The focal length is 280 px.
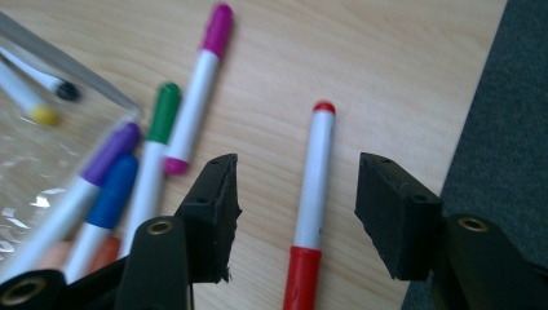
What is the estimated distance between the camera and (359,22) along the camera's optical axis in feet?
0.684

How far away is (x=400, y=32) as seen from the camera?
0.201 m

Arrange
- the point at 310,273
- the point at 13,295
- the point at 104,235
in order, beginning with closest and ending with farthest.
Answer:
1. the point at 13,295
2. the point at 310,273
3. the point at 104,235

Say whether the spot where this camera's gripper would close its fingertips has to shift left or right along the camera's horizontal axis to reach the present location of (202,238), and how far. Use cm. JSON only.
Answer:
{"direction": "left", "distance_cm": 2.7}

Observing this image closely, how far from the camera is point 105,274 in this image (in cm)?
6.3

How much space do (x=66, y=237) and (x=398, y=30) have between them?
0.265 meters

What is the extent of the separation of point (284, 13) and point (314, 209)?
156mm

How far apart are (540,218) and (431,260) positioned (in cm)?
95.5

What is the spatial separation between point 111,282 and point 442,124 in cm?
18.9

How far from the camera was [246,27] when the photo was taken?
8.71 inches

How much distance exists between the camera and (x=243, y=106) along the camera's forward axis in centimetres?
19.9

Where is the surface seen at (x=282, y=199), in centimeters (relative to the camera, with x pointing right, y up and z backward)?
(0.6, -2.8, -17.5)

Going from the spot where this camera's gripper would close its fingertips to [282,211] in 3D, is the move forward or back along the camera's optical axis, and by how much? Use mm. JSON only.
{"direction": "forward", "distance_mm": 60}

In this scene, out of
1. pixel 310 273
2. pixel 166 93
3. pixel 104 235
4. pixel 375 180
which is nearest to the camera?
pixel 375 180

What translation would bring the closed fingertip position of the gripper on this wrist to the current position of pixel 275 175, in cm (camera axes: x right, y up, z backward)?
(-0.7, -0.6, -6.8)

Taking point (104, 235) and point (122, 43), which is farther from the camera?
point (122, 43)

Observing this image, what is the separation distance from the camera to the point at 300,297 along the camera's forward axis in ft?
0.478

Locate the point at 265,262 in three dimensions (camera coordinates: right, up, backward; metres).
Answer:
(-0.005, -0.063, -0.164)

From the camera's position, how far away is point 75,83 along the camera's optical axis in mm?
217

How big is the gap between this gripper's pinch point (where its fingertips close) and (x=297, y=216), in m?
0.066

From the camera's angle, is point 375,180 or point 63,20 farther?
point 63,20

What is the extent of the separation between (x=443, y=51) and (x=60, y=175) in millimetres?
284

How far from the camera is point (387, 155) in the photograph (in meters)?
0.175

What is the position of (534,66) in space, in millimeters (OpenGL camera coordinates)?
(822, 279, -881)

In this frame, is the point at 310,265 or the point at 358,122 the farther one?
the point at 358,122

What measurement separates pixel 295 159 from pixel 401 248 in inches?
4.40

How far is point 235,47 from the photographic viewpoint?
21.6cm
